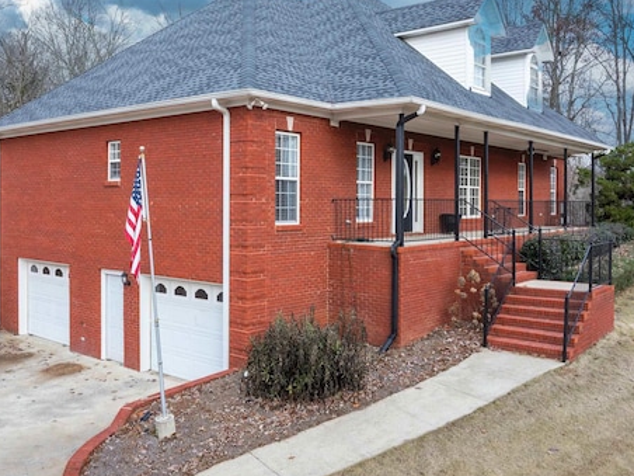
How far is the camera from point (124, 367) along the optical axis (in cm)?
1345

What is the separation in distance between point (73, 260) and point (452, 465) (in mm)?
11016

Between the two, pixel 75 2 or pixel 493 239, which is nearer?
pixel 493 239

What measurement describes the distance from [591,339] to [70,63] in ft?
118

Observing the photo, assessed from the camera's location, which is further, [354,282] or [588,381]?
[354,282]

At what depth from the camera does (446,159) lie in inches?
650

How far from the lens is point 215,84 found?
36.4 ft

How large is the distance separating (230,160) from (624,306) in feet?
32.4

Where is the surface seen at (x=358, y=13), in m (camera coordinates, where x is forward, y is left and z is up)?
(15.01, -1.06, 5.75)

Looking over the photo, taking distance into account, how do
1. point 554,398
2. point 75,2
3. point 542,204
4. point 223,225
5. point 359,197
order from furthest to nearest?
point 75,2 > point 542,204 > point 359,197 > point 223,225 > point 554,398

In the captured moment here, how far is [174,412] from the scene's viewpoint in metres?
8.70

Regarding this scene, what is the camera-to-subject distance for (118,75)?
1503cm

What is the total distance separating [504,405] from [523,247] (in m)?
6.24

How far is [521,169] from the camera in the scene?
20884 millimetres

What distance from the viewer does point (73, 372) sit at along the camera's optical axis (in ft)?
42.7

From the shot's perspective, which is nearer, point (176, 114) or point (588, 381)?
point (588, 381)

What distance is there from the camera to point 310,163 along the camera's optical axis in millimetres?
11772

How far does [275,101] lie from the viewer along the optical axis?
1081cm

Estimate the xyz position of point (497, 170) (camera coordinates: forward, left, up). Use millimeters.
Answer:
(19111, -5776, 2169)

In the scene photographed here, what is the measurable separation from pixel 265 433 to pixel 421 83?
7768mm

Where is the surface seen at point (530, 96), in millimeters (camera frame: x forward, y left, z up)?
(19993, -7190, 4775)

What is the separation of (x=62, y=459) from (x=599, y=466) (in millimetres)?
7020

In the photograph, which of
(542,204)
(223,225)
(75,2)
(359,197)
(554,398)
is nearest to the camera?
(554,398)
